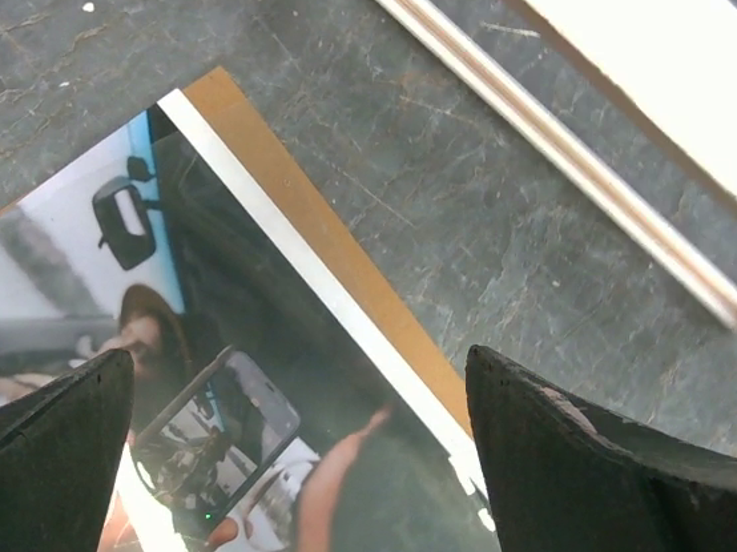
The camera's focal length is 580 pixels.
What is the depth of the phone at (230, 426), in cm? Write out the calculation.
Real size ≈ 9.6 cm
Endpoints: (158, 499), (273, 385)
Size in the image = √((273 − 158)² + (499 − 385)²) = 162 px
Depth = focal length × real size ÷ size in the image = 580 × 9.6 ÷ 162 = 34.4 cm
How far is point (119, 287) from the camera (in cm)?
35.1
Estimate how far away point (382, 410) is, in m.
0.37
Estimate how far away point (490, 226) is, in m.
0.40
